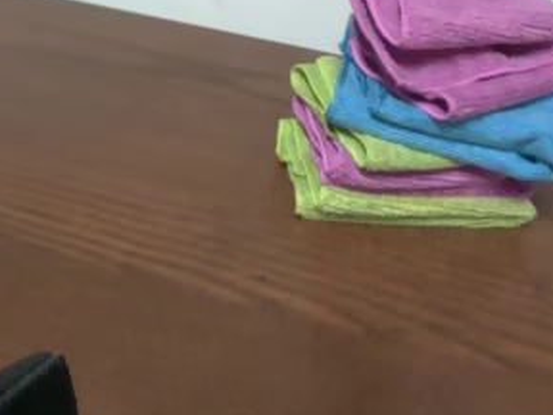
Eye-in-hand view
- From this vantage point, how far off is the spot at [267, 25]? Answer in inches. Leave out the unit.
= 26.1
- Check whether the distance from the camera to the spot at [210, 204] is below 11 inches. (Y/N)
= N.
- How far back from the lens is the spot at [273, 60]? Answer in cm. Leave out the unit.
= 59.8
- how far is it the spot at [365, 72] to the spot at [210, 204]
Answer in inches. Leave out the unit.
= 5.2
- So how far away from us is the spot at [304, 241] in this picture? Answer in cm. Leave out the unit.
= 38.7
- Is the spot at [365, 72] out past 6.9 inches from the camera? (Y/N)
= Y.
